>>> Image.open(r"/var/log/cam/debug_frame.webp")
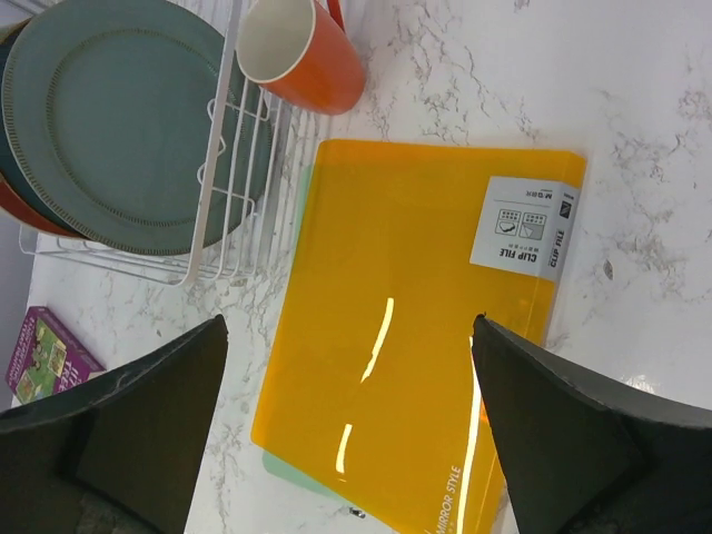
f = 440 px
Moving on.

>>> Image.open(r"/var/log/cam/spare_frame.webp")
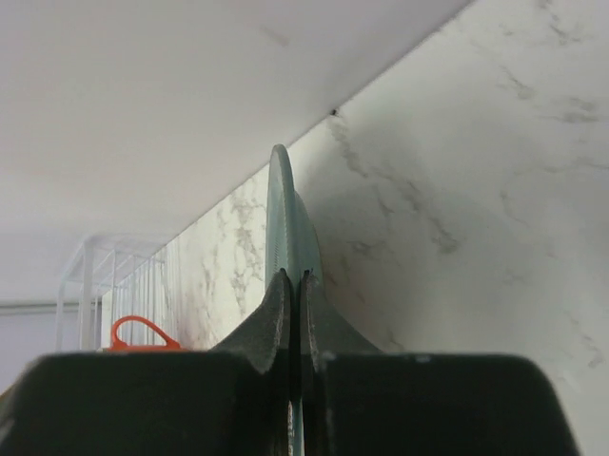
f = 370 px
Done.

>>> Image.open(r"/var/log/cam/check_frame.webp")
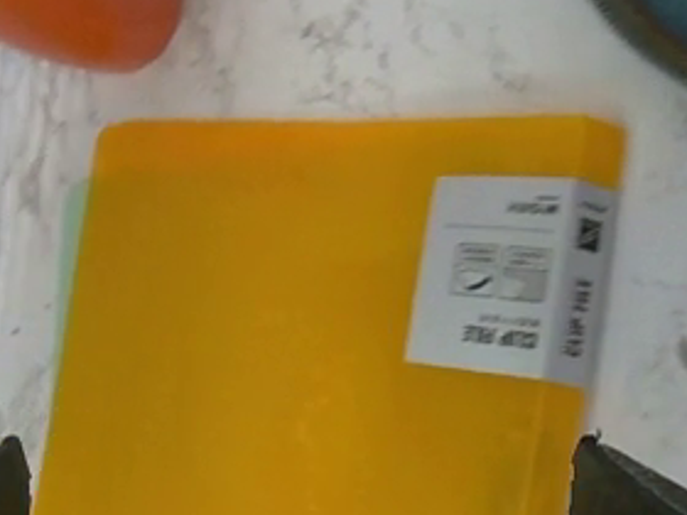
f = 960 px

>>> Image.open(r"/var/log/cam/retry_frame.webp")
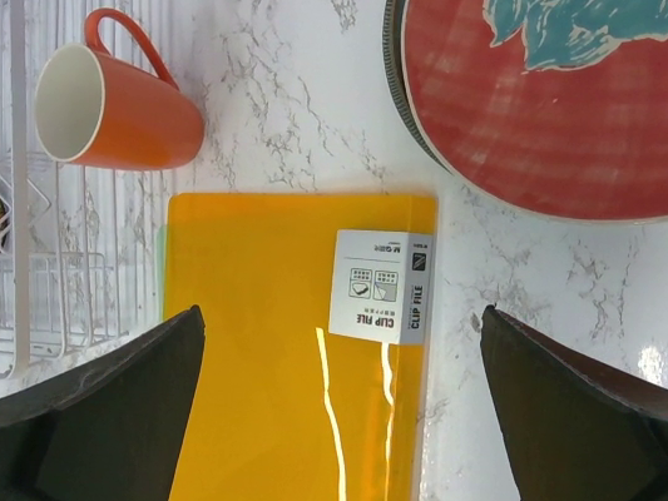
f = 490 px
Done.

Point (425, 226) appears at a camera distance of 31.0 cm.
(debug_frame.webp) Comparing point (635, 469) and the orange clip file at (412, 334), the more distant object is the orange clip file at (412, 334).
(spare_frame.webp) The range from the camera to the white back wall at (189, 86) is 24.7 cm.
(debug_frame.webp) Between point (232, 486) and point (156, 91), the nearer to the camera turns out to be point (156, 91).
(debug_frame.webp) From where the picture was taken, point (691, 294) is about 28.2 cm away.
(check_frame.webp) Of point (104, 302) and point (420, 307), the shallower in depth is point (420, 307).
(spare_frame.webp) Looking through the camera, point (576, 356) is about 15.6 cm away.
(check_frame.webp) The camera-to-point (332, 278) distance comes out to 37.8 cm.
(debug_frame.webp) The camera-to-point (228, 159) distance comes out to 42.0 cm.
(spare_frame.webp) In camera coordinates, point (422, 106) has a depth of 22.7 cm.
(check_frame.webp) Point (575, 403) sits 32.9 cm from the camera.
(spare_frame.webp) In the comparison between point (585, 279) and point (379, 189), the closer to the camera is point (585, 279).
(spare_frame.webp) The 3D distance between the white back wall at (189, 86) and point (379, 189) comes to 14.4 cm.
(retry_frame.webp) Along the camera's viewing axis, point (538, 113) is 25.2 cm out.
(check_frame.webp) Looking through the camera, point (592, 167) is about 33.9 cm away.
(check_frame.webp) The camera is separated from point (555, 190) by 33.7 cm.
